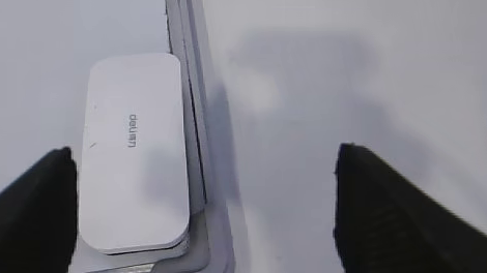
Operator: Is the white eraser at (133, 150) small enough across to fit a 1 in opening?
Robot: nope
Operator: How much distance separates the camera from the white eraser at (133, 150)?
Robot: 11.7 in
